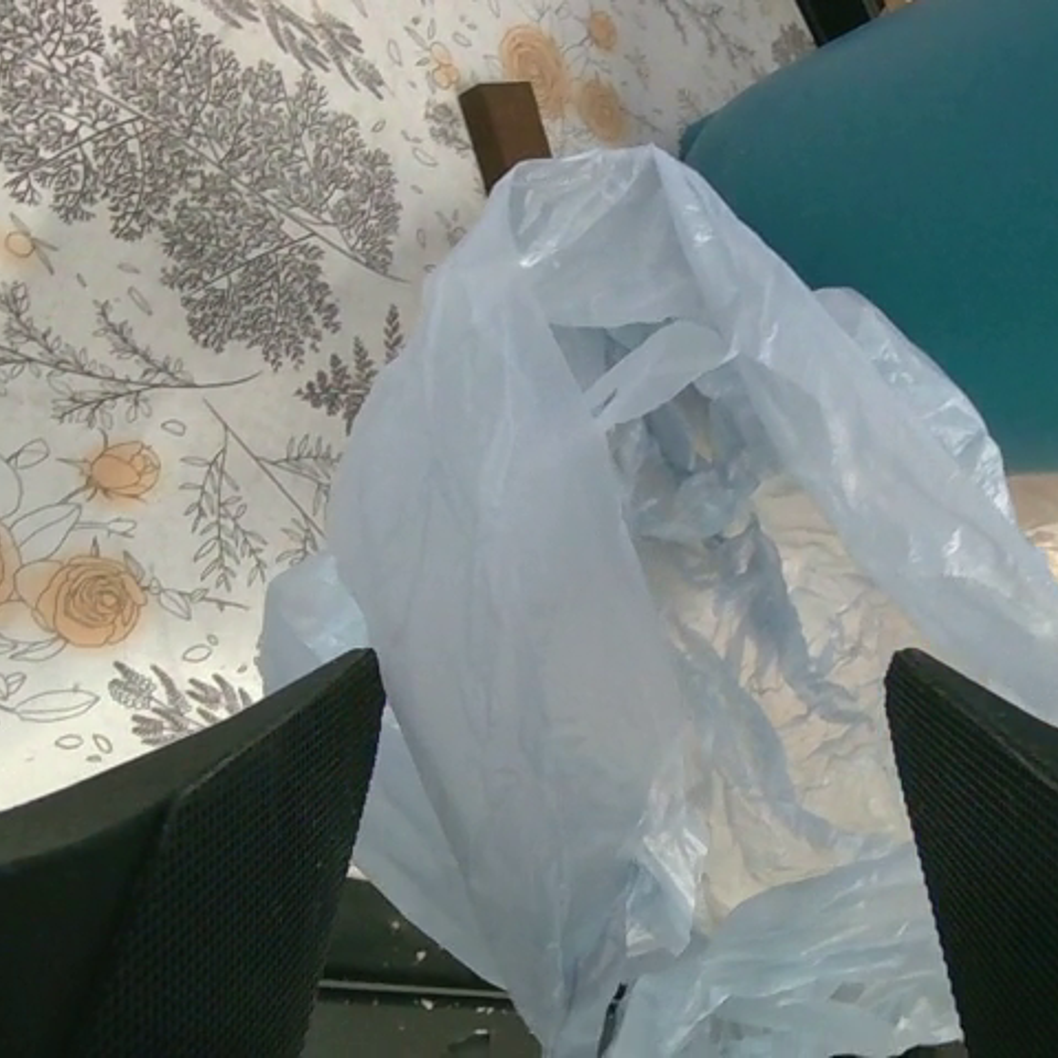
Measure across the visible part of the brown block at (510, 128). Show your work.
Actual size ≈ 3.0 cm
Edge pixels: (473, 141), (540, 119)
Size in the image = sqrt((540 - 473)^2 + (141 - 119)^2) = 71 px
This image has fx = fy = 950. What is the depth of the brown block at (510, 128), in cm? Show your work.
Depth = focal length * actual size / size in the image = 950 * 3.0 / 71 = 40.1 cm
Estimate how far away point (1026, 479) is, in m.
0.618
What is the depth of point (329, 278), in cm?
33.4
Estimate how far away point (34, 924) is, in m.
0.065
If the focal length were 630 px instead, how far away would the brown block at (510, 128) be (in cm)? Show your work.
Depth = focal length * actual size / size in the image = 630 * 3.0 / 71 = 26.6 cm
